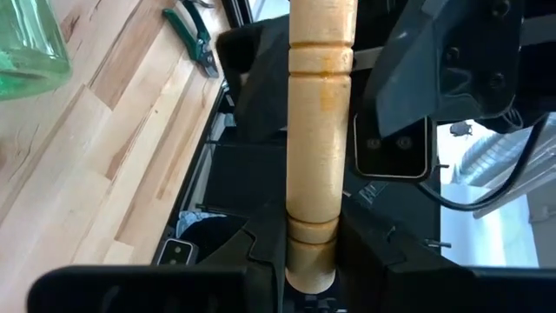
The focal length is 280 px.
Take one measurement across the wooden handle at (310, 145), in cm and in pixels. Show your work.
Real size ~ 1.6 cm
Edges: (288, 145), (345, 147)
Apparent size = sqrt((345 - 288)**2 + (147 - 145)**2) = 57 px
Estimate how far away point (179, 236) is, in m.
0.45
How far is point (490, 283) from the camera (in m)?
0.04
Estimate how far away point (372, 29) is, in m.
0.14
